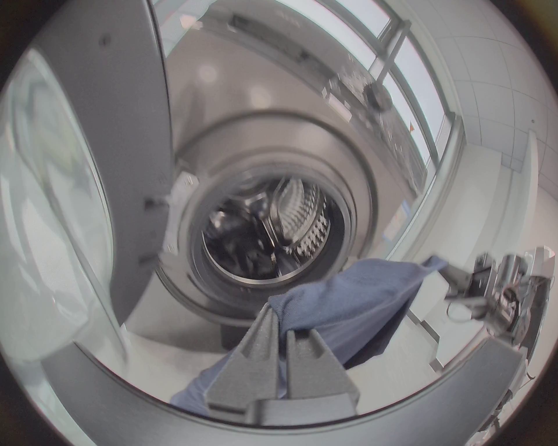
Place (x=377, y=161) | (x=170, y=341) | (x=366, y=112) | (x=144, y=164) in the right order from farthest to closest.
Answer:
(x=170, y=341)
(x=377, y=161)
(x=366, y=112)
(x=144, y=164)

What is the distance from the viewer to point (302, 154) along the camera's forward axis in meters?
0.21

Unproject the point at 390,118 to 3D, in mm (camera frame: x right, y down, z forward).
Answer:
(206, -190, 201)

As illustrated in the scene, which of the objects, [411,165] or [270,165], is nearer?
[270,165]

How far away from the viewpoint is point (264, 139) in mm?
187

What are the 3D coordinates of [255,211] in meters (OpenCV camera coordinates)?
(-0.080, -0.037, 0.523)

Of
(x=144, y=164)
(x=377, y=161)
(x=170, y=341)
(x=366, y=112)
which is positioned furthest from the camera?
(x=170, y=341)

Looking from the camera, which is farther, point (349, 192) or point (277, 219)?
point (277, 219)

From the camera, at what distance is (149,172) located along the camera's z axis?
107mm

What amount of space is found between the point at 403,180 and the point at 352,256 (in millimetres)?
217

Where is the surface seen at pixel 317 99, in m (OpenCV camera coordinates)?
(0.054, -0.171, 0.169)

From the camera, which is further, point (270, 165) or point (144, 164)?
point (270, 165)

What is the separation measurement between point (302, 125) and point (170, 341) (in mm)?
630

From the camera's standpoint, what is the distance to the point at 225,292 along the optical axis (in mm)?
293

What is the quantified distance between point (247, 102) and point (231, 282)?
0.35 metres

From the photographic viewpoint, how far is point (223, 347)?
0.38 metres

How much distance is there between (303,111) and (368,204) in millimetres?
217

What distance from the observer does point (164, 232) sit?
0.16 m

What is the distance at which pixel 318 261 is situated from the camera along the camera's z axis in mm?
375

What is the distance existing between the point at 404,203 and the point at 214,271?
0.49m

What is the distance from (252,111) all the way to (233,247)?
1.124 ft

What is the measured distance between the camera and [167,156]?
115 mm

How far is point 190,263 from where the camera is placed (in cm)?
23.4
